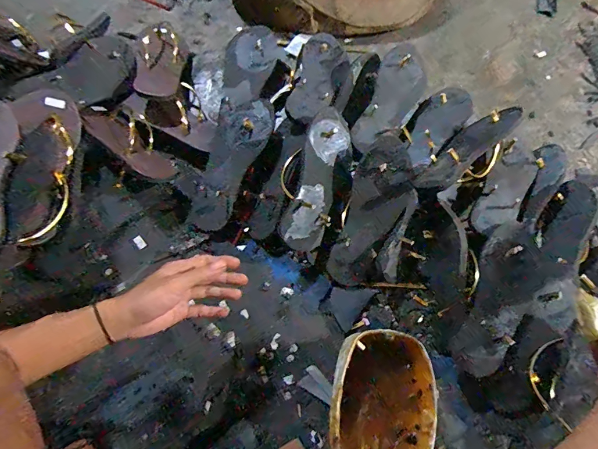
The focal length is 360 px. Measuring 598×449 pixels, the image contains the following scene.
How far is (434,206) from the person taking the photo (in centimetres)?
59.1

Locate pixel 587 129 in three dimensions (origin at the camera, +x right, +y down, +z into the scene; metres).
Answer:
(0.610, -0.199, 0.713)

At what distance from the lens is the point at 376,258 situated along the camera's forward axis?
59.4 centimetres

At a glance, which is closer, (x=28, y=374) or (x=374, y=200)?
(x=28, y=374)

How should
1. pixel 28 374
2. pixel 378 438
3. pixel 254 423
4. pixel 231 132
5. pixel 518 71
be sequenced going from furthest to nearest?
pixel 518 71
pixel 231 132
pixel 254 423
pixel 378 438
pixel 28 374

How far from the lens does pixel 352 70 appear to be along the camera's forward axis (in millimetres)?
691

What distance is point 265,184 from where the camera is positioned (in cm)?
65.7

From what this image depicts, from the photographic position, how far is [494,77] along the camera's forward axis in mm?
760

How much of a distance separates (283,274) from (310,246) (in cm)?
6.7

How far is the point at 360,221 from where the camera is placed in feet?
1.999

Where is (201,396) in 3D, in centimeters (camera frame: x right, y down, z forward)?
(-14.3, 25.6, 55.3)

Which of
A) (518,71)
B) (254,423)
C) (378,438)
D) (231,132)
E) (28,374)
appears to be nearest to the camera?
(28,374)

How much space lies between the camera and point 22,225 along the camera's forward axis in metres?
0.512

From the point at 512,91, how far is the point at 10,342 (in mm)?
921

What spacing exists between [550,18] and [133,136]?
94.3 centimetres

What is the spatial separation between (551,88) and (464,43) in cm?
21.2

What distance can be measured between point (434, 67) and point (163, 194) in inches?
23.99

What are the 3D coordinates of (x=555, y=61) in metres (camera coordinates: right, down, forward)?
(0.576, -0.364, 0.765)

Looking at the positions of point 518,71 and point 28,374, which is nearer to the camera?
point 28,374

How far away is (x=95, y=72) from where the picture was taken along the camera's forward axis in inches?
26.33

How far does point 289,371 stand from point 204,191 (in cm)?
34.4

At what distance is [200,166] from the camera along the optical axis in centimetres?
68.0

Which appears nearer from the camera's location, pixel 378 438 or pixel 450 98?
pixel 378 438
